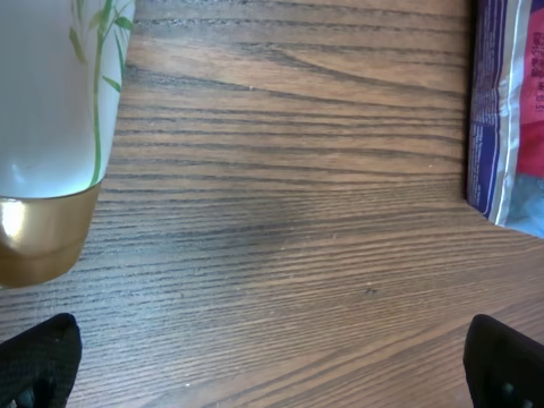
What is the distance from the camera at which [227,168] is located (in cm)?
14.7

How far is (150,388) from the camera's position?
0.177m

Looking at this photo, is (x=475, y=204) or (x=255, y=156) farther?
(x=475, y=204)

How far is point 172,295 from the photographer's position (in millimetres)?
161

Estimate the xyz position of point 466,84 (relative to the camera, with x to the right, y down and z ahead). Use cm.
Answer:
(9.4, -5.8, 17.9)

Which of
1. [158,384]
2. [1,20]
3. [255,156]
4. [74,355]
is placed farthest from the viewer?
[158,384]

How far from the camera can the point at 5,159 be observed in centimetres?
7.5

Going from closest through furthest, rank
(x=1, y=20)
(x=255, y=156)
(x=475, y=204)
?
1. (x=1, y=20)
2. (x=255, y=156)
3. (x=475, y=204)

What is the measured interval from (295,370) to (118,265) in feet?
0.411

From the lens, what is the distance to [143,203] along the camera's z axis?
0.139 m

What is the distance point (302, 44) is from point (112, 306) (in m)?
0.129

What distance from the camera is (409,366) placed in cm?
26.4

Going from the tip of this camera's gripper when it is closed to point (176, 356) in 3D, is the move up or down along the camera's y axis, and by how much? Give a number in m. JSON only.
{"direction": "down", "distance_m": 0.039}

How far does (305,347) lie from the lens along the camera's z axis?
210mm

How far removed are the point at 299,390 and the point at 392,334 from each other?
2.74 inches

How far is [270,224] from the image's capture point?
166 millimetres

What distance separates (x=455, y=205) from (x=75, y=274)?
19.6 cm

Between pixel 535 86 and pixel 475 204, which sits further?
pixel 475 204

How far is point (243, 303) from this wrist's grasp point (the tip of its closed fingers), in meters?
0.085

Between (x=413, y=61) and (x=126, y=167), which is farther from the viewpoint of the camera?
(x=413, y=61)

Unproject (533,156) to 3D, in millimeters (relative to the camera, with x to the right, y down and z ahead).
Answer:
(115, -21, 163)

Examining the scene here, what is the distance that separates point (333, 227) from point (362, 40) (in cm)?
8.5

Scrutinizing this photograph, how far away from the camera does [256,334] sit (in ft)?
0.625

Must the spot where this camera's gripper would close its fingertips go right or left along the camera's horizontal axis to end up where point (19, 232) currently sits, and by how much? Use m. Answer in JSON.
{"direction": "left", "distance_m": 0.055}

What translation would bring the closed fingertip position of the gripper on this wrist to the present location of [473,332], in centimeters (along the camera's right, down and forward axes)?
(5.1, -0.3, -0.6)

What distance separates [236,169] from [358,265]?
0.093 m

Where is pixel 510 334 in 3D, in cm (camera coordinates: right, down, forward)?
(5.1, 2.8, 7.9)
